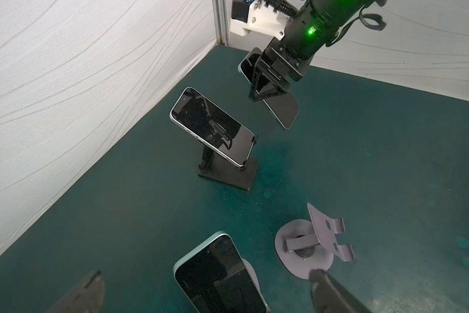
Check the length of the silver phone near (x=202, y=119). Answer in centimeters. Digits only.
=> 14.7
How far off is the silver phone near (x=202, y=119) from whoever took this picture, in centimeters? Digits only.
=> 36.4
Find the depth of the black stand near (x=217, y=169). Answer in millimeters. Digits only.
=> 457
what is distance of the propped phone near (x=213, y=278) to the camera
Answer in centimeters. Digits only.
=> 24.4
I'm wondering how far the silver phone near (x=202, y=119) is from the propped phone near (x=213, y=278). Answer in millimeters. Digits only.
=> 221
